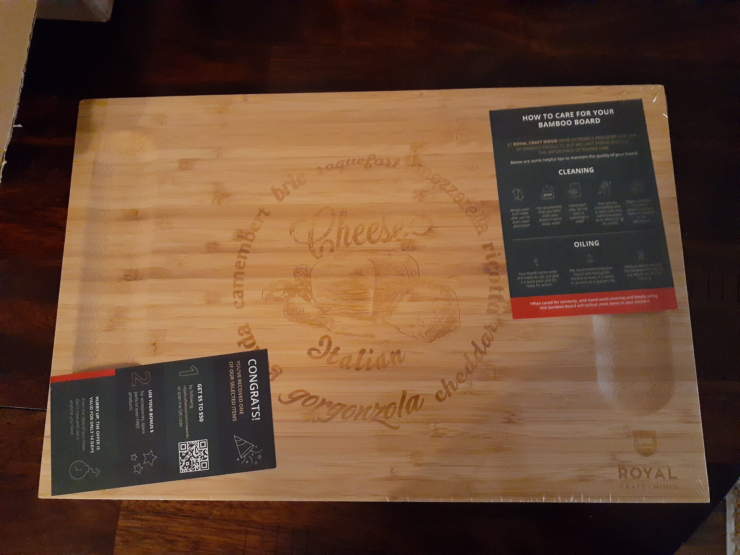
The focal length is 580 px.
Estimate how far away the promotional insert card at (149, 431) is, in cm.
37.0
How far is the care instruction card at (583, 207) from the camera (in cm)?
38.5
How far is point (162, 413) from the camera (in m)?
0.369
